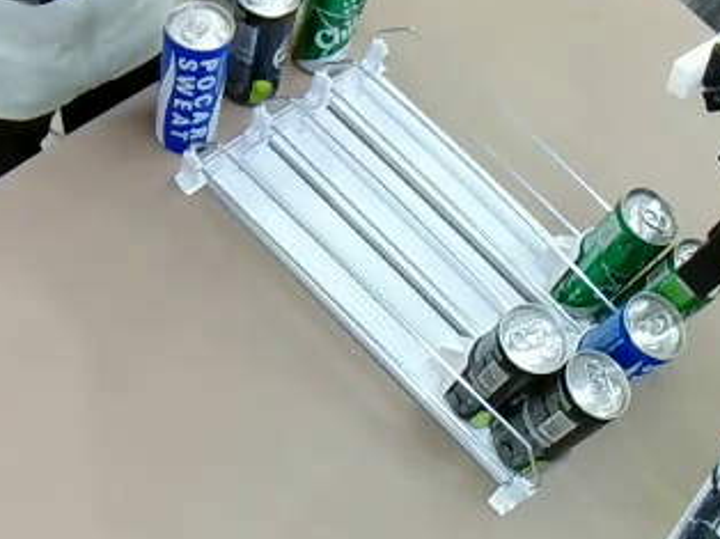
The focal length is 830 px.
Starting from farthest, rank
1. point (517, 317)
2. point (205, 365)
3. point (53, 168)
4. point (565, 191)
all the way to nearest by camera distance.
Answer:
point (565, 191) > point (53, 168) > point (205, 365) > point (517, 317)

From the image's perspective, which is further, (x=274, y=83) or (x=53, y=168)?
(x=274, y=83)

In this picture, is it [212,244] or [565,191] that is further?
[565,191]

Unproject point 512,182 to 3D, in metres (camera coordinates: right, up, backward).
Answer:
(0.143, 0.084, -0.772)

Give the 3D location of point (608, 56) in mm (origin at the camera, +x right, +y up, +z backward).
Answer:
(282, 250, -908)

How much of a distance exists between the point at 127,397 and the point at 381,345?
200 mm

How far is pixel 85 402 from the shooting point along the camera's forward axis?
0.573 m

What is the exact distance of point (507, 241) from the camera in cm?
72.8

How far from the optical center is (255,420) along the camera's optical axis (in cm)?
59.9

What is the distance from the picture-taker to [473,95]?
0.815 metres

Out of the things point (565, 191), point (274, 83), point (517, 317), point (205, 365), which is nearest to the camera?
point (517, 317)

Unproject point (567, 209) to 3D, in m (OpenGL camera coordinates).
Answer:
(0.197, 0.059, -0.775)

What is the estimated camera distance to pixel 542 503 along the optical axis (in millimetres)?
627

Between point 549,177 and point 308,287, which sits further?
point 549,177

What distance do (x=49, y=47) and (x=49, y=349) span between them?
385 mm

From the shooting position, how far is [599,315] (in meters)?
0.691

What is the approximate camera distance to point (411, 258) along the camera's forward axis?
69.4 centimetres

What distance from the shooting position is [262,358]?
62.4cm

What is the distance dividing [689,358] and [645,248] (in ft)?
0.617

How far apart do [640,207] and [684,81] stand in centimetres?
12.0

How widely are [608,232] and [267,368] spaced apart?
0.282 metres

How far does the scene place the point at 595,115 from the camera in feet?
2.798
